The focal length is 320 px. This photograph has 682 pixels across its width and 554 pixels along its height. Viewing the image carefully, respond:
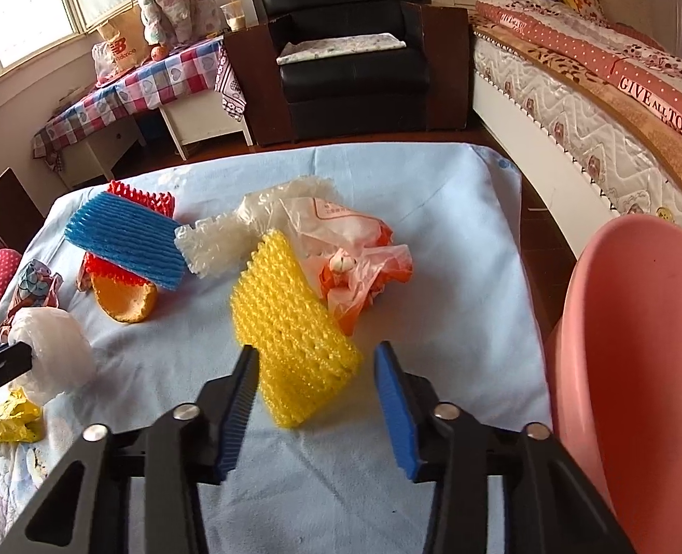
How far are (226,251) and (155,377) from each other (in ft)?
0.286

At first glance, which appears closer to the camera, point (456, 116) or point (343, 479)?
point (343, 479)

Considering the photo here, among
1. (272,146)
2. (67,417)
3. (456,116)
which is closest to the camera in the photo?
(67,417)

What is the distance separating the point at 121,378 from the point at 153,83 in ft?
4.526

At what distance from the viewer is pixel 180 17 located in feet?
3.227

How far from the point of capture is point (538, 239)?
2.631ft

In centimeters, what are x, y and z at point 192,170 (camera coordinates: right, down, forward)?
(-14.3, -10.3, 27.4)

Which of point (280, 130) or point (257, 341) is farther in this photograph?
point (280, 130)

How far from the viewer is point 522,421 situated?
11.3 centimetres

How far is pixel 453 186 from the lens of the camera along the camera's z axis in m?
0.213

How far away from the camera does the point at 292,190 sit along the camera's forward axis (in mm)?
179

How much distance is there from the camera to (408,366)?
0.484 feet

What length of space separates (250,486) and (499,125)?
1.182 meters

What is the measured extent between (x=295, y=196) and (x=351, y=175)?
0.079 meters

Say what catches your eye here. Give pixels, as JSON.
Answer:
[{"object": "basin", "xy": [651, 369]}]

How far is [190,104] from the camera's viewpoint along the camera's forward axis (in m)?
1.143

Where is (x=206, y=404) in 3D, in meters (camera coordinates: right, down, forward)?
(-0.038, 0.037, 0.080)

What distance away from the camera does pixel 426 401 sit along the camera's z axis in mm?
88
